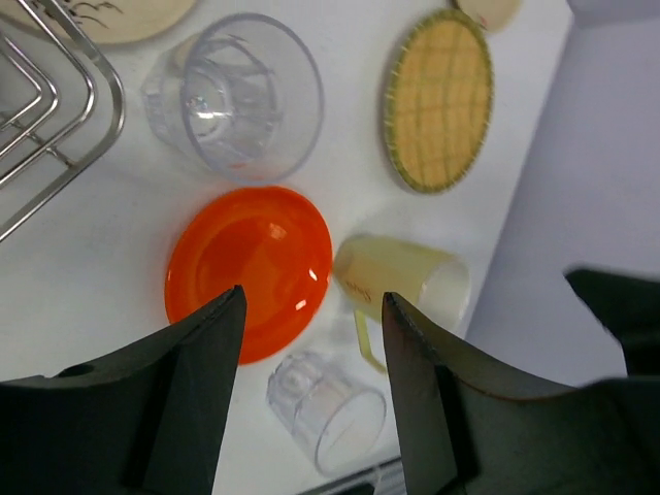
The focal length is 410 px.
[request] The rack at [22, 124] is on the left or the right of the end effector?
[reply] Left, as far as I can tell.
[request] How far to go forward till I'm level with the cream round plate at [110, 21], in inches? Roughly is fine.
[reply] Still 6 in.
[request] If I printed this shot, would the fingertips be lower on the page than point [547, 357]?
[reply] No.
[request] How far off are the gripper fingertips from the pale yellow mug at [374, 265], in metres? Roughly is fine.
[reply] The fingertips are 0.21 m from the pale yellow mug at [374, 265].
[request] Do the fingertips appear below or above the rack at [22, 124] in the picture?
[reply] The fingertips appear below the rack at [22, 124] in the picture.
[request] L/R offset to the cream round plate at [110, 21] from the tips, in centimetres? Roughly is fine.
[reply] About 12 cm to the left.
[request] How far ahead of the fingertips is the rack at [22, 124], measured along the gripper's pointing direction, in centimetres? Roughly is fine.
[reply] Around 10 cm forward.
